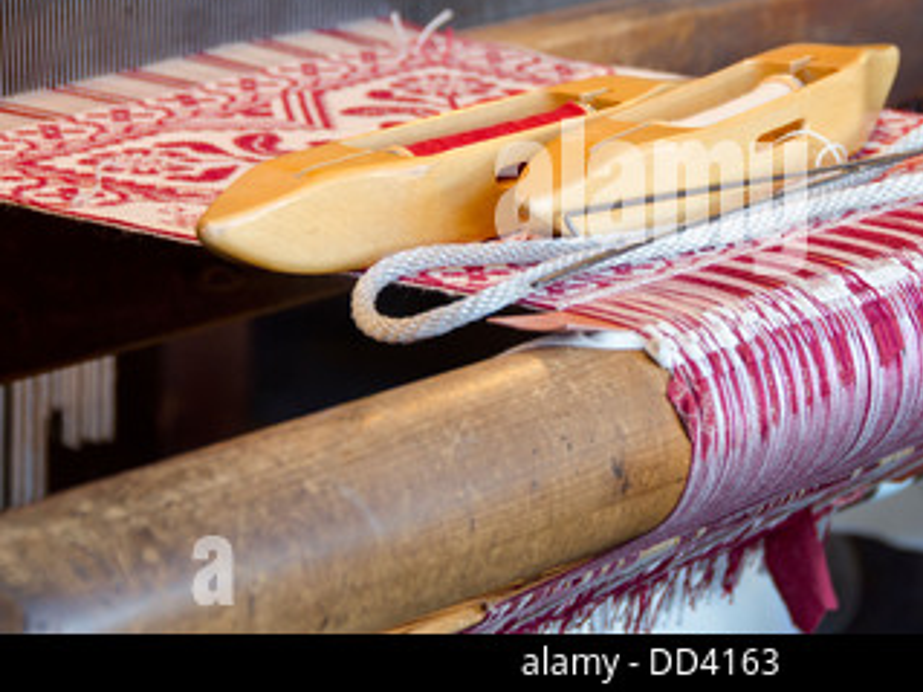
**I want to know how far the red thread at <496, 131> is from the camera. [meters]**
1.42 metres

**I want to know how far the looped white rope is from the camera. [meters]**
1.33 metres

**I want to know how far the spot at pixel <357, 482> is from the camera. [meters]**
1.12 metres

